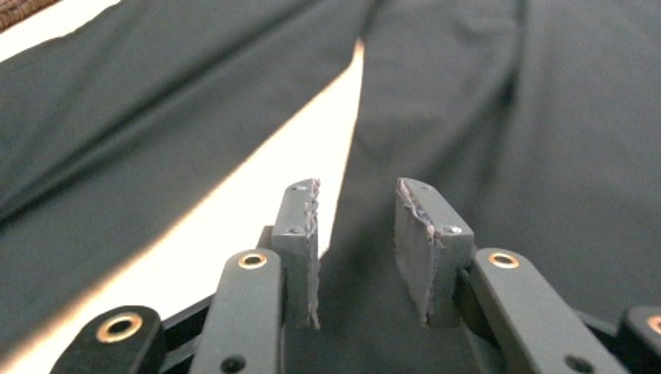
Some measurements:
1. What's the distance from my viewpoint to point x=253, y=236?
From the lens, point x=253, y=236 is about 15.9 cm away.
2. I need to know: is point x=205, y=169 nearer the camera than point x=300, y=58 is? Reply YES or NO.
YES
3. Which is nearer to the camera, would you say: point x=554, y=276 or point x=150, y=326?
Between point x=554, y=276 and point x=150, y=326, the one closer to the camera is point x=150, y=326.
4. please estimate depth for point x=312, y=36
The distance between the lens and point x=312, y=36 is 23.5 cm.
5. camera to point x=622, y=84 distance pls
Looking through the camera, point x=622, y=84 is about 19.1 cm away.
6. what is distance between point x=253, y=236 and point x=554, y=276
The estimated distance from point x=554, y=276 to point x=253, y=236 is 13.2 cm.
